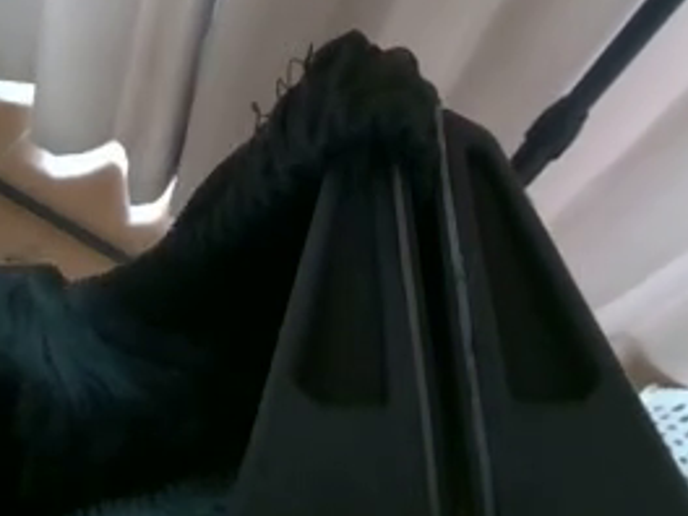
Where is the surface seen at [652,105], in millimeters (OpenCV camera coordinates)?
(336, -166, 904)

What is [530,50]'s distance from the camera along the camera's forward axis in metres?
0.87

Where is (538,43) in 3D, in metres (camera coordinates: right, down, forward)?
(0.202, -0.224, 0.860)

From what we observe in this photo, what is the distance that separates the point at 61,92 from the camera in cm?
127.0

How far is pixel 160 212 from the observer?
1.42 meters

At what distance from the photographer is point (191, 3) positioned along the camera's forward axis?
0.98 meters

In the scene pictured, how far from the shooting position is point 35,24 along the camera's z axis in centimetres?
125.3

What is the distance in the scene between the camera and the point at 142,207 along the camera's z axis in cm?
142.2

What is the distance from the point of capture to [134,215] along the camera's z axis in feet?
4.67

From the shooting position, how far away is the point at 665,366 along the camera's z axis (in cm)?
119.3

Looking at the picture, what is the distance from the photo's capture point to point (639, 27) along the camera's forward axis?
536mm
